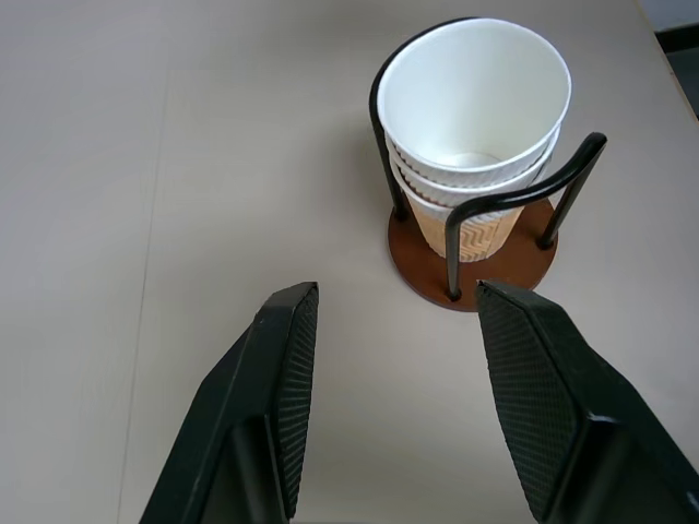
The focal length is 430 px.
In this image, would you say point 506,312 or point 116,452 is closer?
point 506,312

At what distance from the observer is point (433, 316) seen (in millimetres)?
275

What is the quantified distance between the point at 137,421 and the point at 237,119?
24.7cm

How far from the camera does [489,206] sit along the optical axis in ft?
0.559

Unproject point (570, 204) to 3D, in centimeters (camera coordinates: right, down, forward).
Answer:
(11.5, -3.1, 22.2)

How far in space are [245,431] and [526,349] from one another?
48 millimetres

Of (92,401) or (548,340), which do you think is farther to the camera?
(92,401)

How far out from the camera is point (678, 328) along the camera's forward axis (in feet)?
0.804

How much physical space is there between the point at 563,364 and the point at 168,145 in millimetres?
379

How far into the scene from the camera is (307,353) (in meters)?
0.087

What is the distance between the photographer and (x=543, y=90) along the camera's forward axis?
0.189 meters

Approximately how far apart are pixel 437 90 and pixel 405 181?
0.052 m

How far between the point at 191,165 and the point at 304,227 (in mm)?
121

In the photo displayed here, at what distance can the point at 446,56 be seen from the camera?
7.96 inches

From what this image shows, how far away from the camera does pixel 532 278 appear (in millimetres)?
258

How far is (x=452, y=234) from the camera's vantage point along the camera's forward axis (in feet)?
0.630

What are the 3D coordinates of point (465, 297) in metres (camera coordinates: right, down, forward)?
(0.072, 0.021, 0.266)

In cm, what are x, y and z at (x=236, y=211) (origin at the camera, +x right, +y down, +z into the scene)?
(-8.8, -4.1, 33.3)

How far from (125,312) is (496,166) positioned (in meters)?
0.288

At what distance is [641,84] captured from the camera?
298 mm

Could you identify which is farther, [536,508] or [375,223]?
[375,223]
